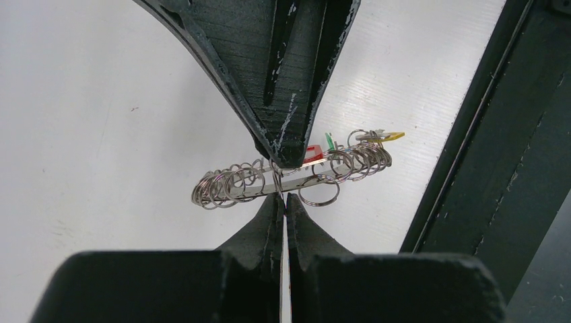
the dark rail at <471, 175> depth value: 14.3 inches
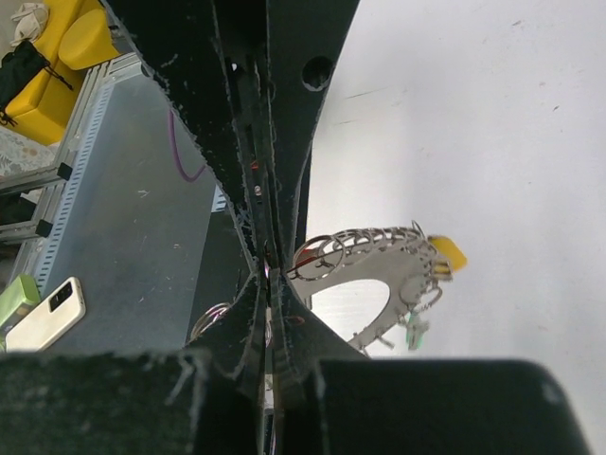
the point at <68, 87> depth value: 83.3 inches
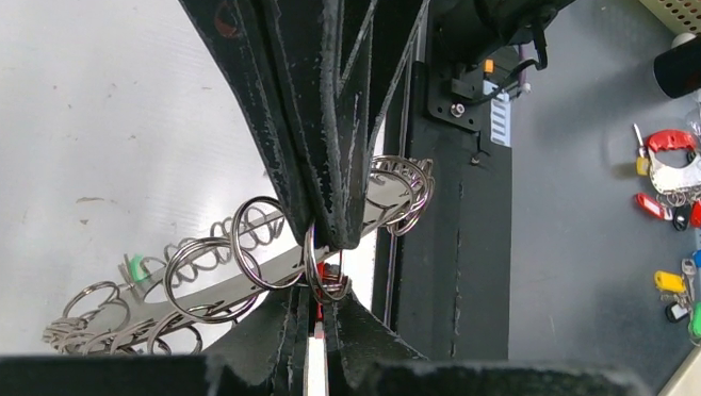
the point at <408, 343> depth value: 16.0 inches
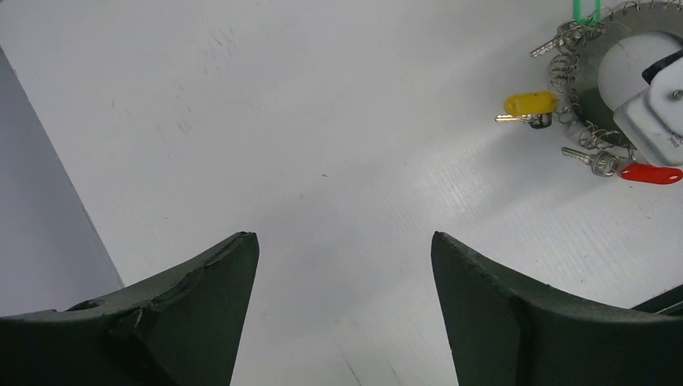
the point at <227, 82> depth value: 16.5 inches
